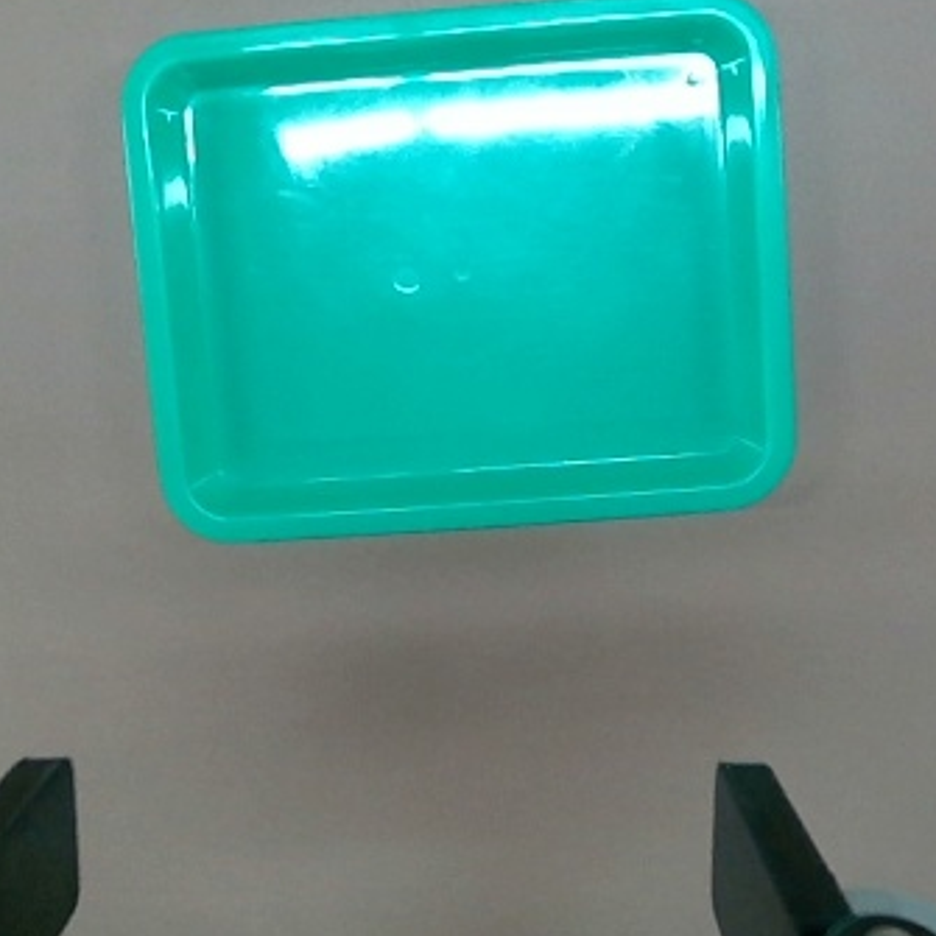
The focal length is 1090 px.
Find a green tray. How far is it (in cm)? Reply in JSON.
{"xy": [462, 255], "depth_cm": 58.0}
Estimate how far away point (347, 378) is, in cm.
58.9
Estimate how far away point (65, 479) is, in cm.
60.1
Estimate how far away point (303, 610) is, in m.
0.60
